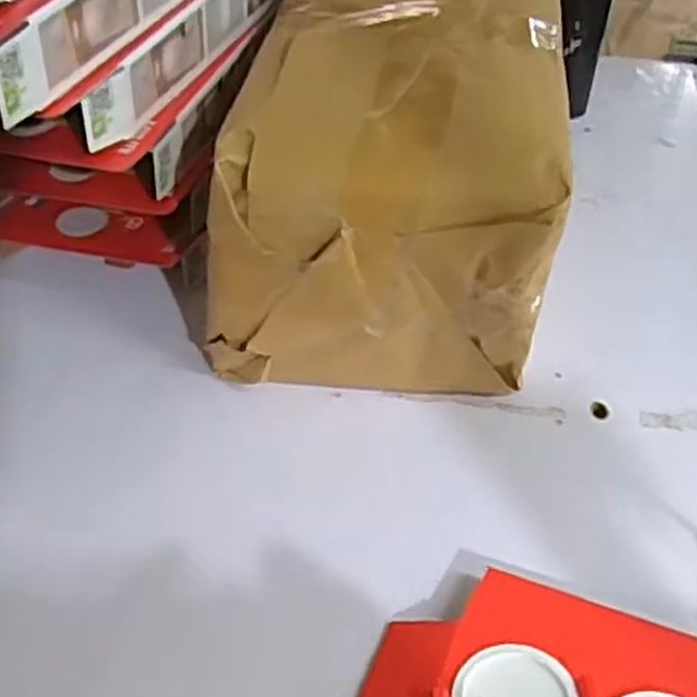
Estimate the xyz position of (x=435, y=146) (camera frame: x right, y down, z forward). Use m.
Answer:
(0.060, -0.139, 0.572)

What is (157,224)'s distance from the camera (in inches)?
29.38

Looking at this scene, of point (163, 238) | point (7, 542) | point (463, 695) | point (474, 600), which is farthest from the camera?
point (163, 238)

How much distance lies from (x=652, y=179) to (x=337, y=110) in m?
0.468

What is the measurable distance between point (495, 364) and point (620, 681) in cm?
25.3

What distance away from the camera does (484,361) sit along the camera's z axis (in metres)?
0.649

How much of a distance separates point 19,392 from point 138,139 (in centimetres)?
22.3

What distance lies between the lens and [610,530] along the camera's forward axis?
59.3 centimetres

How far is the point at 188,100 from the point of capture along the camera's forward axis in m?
0.683

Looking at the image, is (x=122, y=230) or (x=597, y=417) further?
(x=122, y=230)

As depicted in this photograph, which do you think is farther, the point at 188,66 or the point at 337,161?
the point at 188,66

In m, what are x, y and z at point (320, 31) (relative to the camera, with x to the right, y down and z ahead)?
(-0.023, -0.259, 0.682)

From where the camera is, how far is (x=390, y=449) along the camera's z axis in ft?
2.076

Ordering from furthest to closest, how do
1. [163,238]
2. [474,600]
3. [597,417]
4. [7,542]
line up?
[163,238] → [597,417] → [7,542] → [474,600]

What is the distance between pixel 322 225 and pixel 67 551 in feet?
0.936

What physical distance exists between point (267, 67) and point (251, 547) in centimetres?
35.8

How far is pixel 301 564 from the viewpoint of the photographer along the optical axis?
1.858 feet

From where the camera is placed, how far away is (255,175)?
1.877ft

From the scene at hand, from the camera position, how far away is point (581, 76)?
100.4 cm

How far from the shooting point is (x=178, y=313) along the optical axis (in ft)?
2.470

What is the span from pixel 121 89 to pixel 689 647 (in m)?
0.530

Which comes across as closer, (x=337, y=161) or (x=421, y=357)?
(x=337, y=161)

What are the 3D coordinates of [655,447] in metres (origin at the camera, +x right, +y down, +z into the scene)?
(0.244, 0.079, 0.653)
